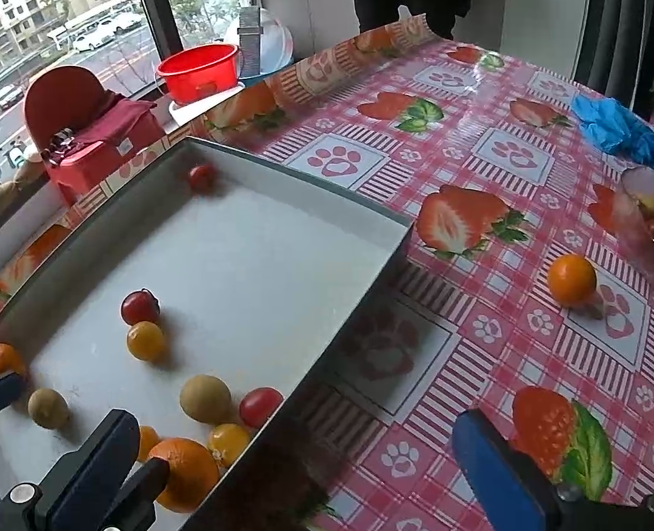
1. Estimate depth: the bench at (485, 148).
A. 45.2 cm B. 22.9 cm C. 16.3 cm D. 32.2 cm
D
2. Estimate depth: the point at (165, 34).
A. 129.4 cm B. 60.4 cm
A
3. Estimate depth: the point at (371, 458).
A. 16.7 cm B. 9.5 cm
A
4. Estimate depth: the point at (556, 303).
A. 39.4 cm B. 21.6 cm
B
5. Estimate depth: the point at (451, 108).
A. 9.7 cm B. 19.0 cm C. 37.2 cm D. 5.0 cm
C
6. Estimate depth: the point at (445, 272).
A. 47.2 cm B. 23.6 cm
B
